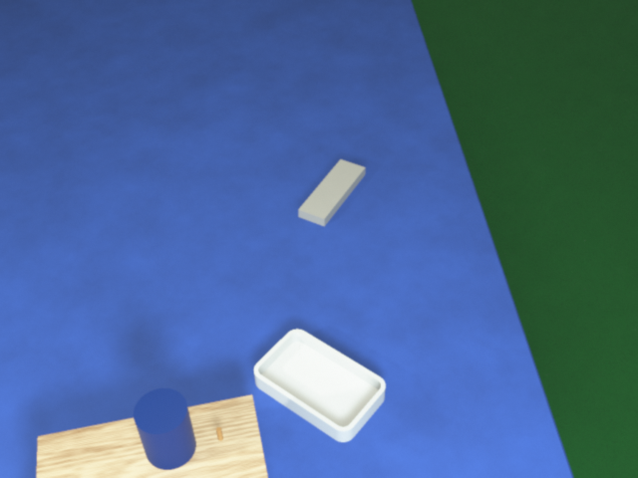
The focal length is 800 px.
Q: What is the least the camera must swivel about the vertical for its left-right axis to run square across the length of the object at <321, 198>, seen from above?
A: 30°
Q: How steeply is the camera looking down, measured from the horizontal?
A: 45°
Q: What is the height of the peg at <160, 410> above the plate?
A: 49 mm
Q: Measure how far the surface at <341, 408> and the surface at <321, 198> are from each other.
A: 257 mm
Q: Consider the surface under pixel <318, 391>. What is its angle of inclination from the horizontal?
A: 0°
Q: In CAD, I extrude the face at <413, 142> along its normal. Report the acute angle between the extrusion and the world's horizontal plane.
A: 90°
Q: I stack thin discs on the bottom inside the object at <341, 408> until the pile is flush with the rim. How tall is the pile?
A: 13 mm
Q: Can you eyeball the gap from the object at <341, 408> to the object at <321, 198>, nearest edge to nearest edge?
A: 151 mm
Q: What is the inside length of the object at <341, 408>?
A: 96 mm
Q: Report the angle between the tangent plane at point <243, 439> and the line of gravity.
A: 90°
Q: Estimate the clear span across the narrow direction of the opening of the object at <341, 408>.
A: 56 mm
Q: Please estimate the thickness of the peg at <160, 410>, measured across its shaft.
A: 38 mm
